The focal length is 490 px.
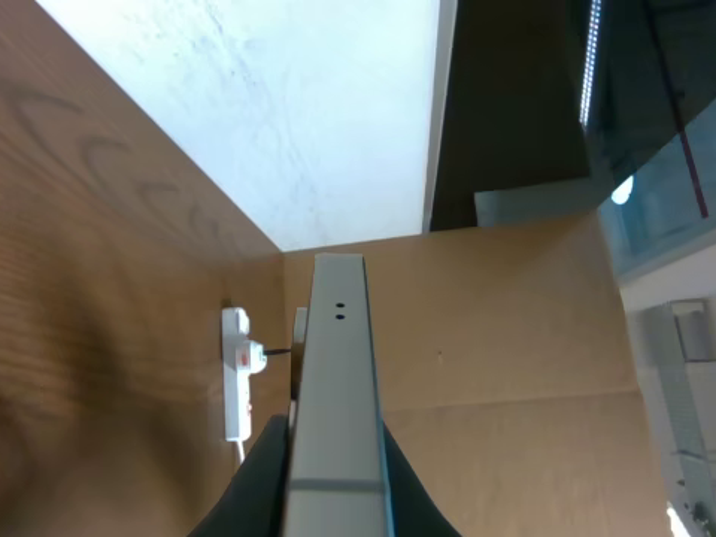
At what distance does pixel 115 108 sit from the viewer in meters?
0.515

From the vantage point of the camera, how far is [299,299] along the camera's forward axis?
1.209 m

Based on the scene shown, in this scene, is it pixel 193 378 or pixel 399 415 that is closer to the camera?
pixel 193 378

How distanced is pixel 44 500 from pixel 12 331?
0.431 ft

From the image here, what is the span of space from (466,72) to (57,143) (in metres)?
0.529

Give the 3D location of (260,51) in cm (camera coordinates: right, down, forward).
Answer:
(-10.5, -23.1, 50.9)

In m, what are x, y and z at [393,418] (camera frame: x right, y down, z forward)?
(0.078, 0.340, 1.103)

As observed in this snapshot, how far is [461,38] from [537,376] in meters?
0.745

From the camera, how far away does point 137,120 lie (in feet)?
1.846

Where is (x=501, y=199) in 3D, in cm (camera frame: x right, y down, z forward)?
(34.5, -16.7, 118.9)

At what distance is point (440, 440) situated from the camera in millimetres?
1077

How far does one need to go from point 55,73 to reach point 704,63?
35.59 inches

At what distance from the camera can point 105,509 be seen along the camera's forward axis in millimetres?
423

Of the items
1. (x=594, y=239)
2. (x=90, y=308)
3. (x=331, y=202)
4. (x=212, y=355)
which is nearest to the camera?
(x=90, y=308)

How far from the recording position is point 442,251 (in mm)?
1181

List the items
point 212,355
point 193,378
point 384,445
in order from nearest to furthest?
point 384,445
point 193,378
point 212,355

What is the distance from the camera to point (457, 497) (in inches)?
41.03

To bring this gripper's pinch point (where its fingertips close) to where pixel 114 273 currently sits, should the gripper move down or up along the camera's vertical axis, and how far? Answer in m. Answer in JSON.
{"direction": "up", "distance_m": 0.028}

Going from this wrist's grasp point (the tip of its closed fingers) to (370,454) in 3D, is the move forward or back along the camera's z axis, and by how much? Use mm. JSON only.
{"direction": "back", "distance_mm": 21}

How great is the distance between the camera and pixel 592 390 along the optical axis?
41.55 inches

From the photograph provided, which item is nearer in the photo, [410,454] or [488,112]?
[488,112]

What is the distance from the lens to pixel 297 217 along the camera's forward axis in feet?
3.337

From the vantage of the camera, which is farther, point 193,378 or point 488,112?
point 488,112

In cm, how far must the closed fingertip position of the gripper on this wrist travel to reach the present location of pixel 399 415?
105.6

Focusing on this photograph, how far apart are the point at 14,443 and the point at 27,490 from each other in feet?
0.124

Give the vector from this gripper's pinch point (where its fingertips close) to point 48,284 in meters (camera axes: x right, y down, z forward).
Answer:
(-0.248, -0.021, 0.287)

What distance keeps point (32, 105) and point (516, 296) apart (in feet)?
3.264
